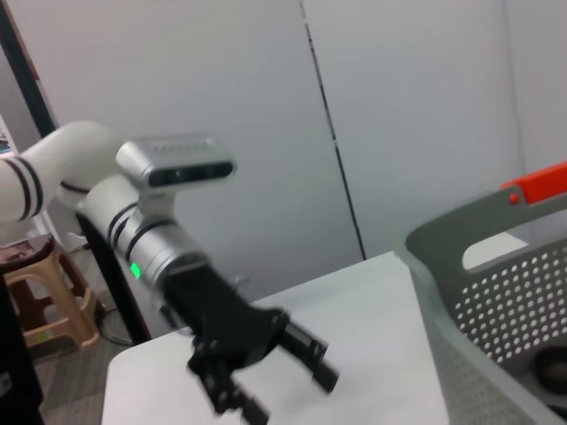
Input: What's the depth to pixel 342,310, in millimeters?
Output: 694 mm
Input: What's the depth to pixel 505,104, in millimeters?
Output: 839 mm
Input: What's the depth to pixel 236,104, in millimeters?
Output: 857 mm
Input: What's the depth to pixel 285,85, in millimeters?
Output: 864 mm
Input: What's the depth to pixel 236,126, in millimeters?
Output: 867 mm
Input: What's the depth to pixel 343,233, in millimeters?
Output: 965 mm
